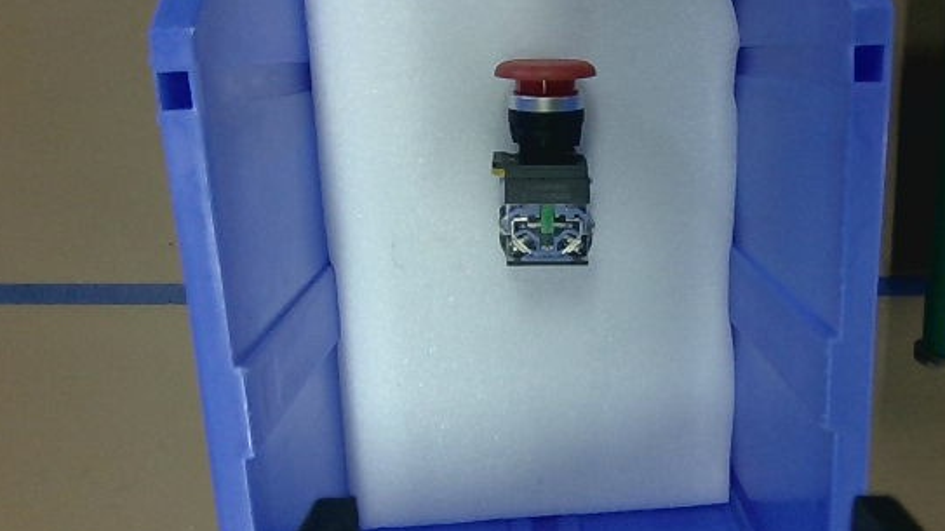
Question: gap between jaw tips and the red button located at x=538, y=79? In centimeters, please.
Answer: 17.4 centimeters

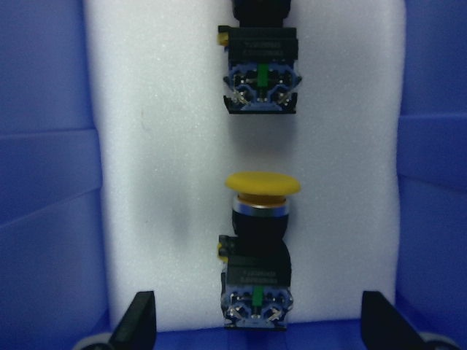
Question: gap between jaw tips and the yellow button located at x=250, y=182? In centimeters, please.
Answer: 5.6 centimeters

